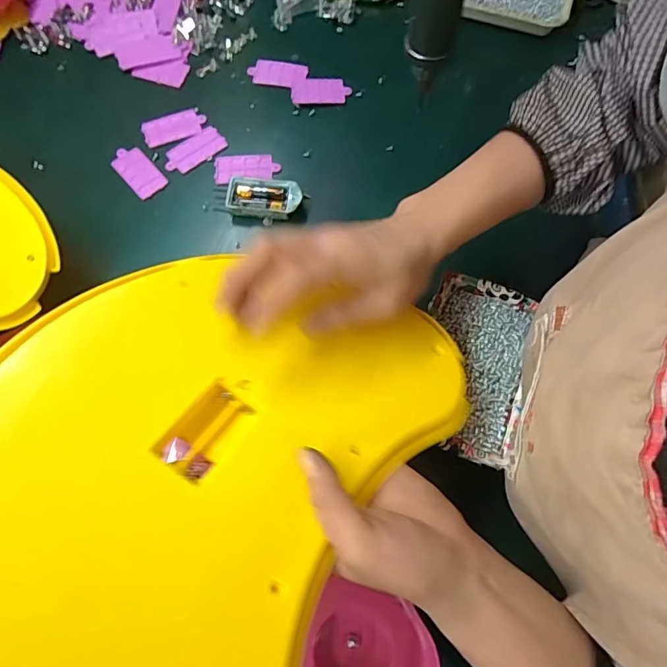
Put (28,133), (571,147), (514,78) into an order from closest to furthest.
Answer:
(571,147), (28,133), (514,78)

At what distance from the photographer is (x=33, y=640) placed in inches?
7.36

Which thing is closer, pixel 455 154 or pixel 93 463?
pixel 93 463

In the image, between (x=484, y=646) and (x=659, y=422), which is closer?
(x=659, y=422)

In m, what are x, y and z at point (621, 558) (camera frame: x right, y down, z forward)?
(0.123, 0.096, 0.192)

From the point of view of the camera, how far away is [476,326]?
38.9 cm

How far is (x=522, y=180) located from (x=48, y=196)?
468 mm

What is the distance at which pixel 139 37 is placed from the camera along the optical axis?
534 mm

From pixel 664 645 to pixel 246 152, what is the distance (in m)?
0.50

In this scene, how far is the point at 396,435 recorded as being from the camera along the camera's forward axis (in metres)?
0.29

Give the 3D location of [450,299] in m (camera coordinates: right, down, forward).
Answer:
(0.104, -0.030, 0.396)

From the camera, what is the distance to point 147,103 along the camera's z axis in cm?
51.1

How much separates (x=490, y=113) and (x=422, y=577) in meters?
0.51

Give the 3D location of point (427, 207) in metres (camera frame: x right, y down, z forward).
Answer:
(0.070, -0.094, 0.334)

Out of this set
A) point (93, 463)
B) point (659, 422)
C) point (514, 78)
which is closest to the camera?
point (659, 422)

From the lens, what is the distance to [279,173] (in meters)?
0.48

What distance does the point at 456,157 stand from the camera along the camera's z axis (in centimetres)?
50.3

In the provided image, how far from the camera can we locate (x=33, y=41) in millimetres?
538

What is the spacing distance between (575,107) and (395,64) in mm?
292

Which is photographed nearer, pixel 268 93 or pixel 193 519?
pixel 193 519

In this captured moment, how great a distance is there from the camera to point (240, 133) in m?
0.50

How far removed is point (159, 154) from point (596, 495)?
1.643 feet

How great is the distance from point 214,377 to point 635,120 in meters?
0.34
